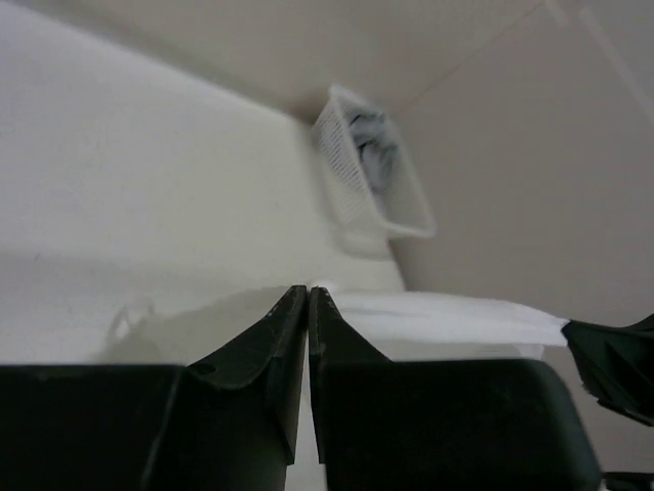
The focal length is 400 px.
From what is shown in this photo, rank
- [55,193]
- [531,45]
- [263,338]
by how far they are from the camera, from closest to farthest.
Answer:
[263,338], [55,193], [531,45]

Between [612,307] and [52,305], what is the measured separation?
841mm

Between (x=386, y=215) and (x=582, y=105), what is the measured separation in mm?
451

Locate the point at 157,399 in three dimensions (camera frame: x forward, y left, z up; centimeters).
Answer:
(3.2, 1.3, -1.2)

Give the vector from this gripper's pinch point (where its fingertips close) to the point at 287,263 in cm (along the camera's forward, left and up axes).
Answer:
(52.6, 4.9, -0.4)

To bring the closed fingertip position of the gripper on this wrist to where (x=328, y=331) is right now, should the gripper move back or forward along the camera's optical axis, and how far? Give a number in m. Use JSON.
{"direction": "back", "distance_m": 0.052}

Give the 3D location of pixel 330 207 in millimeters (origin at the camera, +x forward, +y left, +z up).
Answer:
(843, -24, 93)

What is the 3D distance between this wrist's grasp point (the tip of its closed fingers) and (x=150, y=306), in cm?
38.5

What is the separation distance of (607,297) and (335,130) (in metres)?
0.600

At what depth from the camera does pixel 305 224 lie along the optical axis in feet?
2.477

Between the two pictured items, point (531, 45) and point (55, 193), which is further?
point (531, 45)

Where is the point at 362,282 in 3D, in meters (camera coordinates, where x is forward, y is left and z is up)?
(0.808, -0.087, -0.064)

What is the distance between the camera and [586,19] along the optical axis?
739 mm

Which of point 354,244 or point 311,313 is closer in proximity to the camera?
point 311,313

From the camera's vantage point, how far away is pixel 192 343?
1.621ft

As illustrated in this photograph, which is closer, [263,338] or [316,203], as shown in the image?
[263,338]

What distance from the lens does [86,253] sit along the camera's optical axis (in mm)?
449

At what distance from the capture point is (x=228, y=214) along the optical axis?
627 mm

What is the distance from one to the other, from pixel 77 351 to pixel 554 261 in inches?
31.03

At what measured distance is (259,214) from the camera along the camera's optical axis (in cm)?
67.8

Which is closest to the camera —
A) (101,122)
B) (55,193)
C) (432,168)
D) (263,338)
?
(263,338)

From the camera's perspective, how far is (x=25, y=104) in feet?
1.543

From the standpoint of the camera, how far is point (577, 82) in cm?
74.4

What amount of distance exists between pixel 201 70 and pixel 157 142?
21.7 cm

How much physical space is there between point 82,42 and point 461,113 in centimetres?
74.5

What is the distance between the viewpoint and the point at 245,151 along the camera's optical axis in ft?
2.364

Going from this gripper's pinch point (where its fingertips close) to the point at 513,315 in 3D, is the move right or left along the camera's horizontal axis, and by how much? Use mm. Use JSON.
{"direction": "right", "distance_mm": 153}
